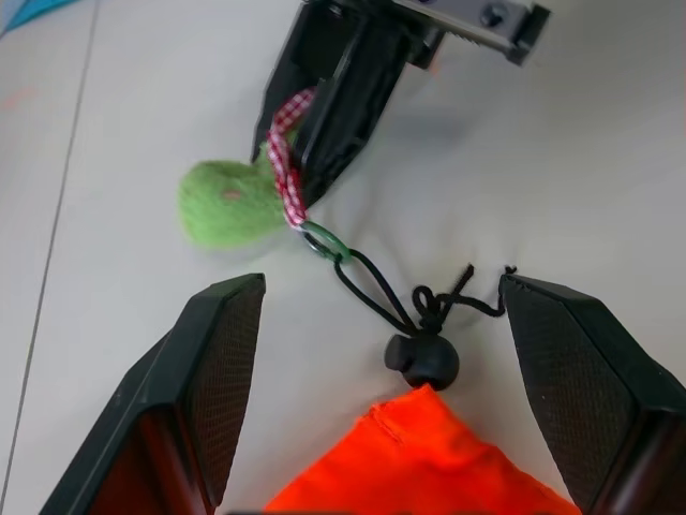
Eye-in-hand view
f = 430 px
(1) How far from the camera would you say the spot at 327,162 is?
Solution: 139 mm
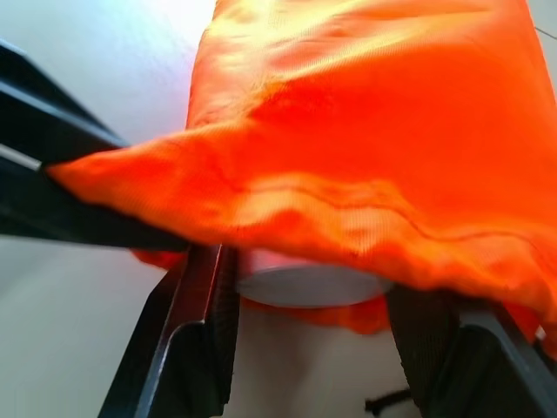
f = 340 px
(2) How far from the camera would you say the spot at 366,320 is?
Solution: 94 mm
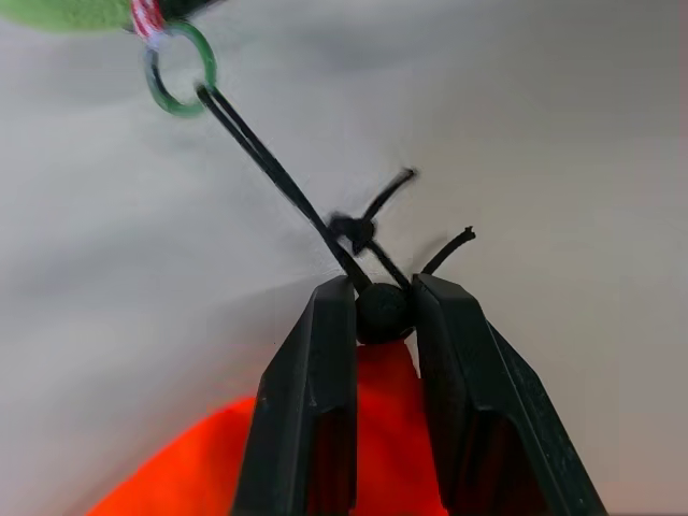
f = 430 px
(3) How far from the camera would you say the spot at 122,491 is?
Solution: 85 mm
